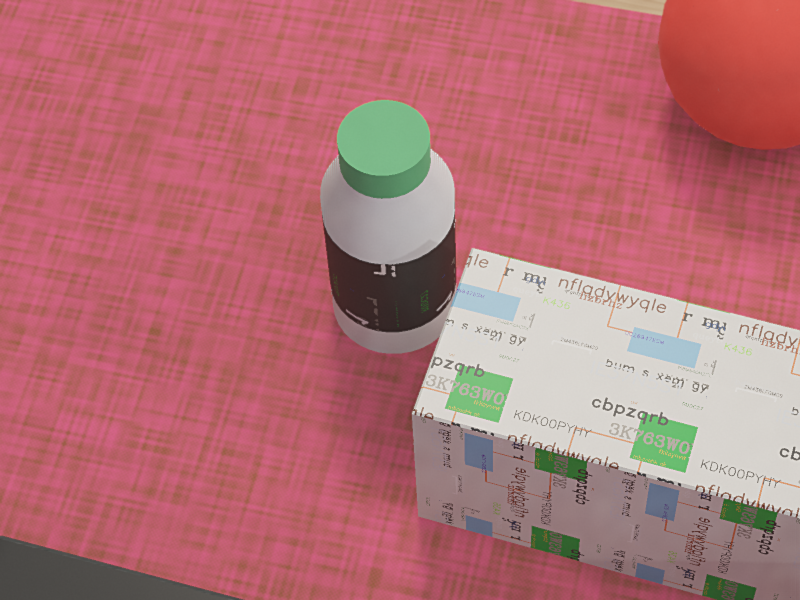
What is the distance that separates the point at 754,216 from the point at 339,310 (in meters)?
0.159

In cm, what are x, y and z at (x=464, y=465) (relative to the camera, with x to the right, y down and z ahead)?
(2.1, 5.3, 65.7)

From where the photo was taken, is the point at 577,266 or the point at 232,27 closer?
the point at 577,266

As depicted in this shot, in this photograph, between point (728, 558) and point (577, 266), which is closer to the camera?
point (728, 558)

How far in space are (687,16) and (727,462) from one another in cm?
18.6

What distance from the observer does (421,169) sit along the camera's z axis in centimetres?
66.2

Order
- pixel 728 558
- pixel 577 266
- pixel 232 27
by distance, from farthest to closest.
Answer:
pixel 232 27
pixel 577 266
pixel 728 558

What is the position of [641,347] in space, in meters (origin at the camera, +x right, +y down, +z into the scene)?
(0.076, 0.015, 0.647)

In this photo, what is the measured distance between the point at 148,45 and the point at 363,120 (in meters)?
0.176

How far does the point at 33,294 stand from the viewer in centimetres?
75.4

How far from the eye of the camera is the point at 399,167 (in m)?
0.655

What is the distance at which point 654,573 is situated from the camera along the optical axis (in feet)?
2.229

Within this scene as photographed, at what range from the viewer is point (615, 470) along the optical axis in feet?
2.056

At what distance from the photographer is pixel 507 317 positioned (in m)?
0.654

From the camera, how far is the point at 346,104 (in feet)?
2.605

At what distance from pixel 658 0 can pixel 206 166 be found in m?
1.266

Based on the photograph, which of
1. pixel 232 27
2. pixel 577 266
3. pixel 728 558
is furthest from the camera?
pixel 232 27

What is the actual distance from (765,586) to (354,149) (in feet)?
0.632

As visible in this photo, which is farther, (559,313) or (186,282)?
(186,282)

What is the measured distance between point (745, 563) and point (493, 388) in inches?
3.88

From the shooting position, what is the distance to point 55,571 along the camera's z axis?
68.6 centimetres

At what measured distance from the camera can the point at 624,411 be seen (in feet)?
2.084

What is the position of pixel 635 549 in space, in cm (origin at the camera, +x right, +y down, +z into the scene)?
(7.6, 8.1, 66.9)
